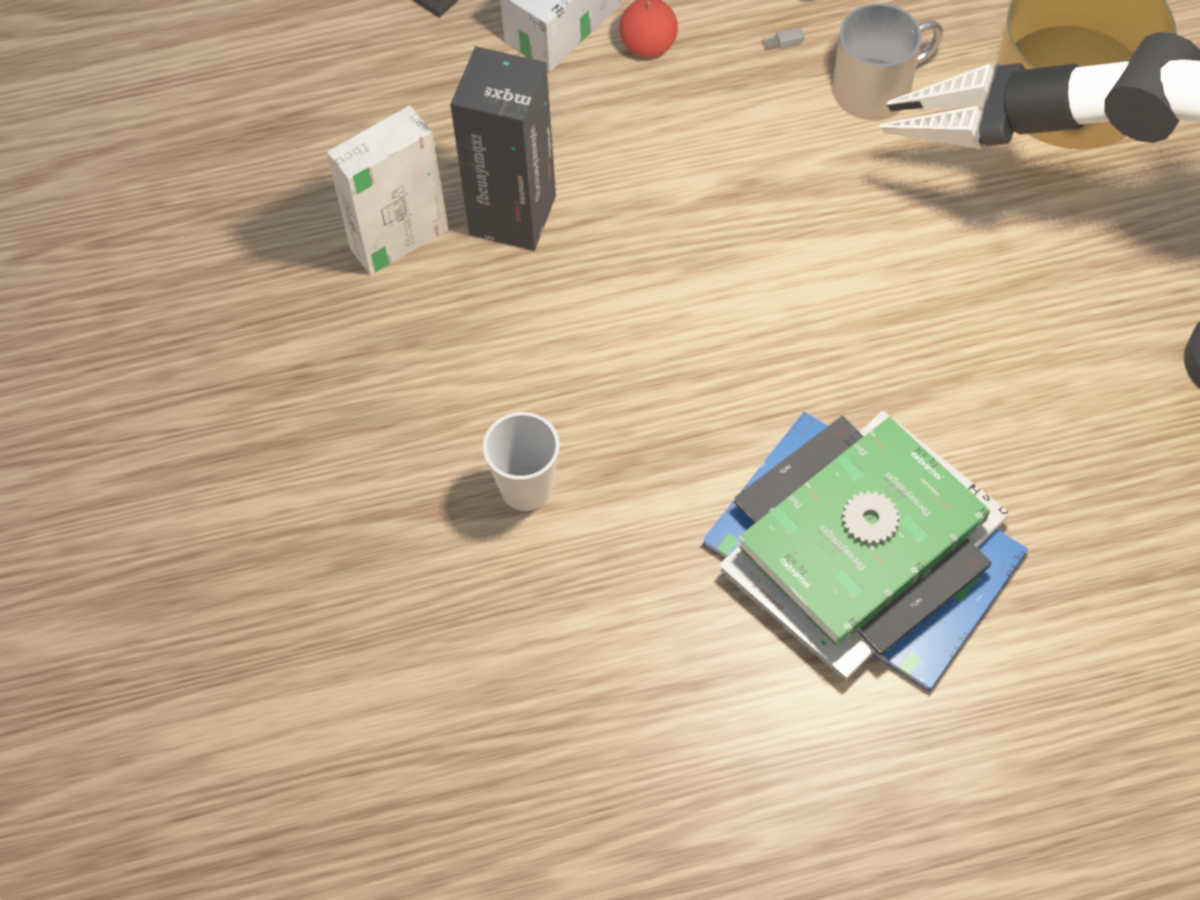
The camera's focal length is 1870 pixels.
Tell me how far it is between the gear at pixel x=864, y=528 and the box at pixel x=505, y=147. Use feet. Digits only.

1.6

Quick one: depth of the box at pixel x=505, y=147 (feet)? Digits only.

5.7

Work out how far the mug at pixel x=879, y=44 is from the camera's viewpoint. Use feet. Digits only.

6.5

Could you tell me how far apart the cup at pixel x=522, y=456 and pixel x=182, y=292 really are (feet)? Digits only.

1.3

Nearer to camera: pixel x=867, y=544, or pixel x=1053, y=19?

pixel x=867, y=544

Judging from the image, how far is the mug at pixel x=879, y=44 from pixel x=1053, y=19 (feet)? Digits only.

0.6

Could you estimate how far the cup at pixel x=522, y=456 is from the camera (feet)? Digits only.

5.8

